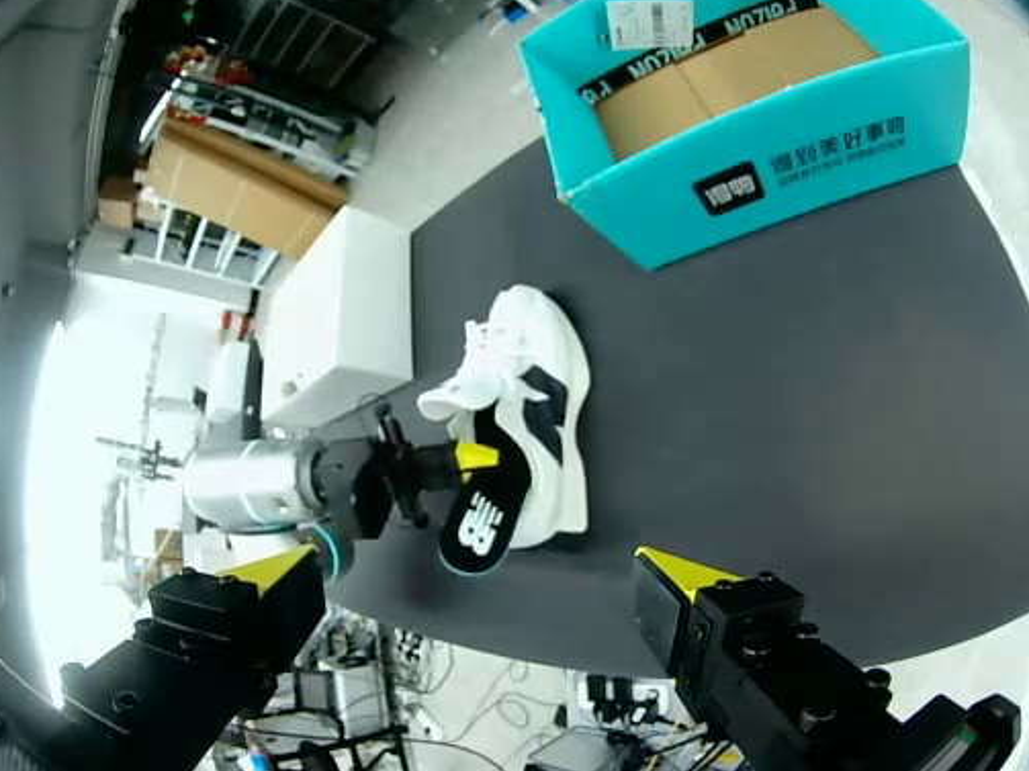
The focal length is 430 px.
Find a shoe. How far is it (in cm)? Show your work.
Location: (524, 369)
Edges: (424, 417), (577, 417)
Size in the image = 577 - 424 = 153 px
True size ≈ 15.8 cm
Distance = focal length * true size / size in the image = 430 * 15.8 / 153 = 44.4 cm
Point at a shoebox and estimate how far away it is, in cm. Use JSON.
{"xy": [751, 82], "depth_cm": 31.8}
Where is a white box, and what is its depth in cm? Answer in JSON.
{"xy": [338, 350], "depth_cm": 59.9}
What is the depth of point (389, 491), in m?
0.427
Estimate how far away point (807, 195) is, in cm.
26.7
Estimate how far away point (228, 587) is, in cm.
7.6
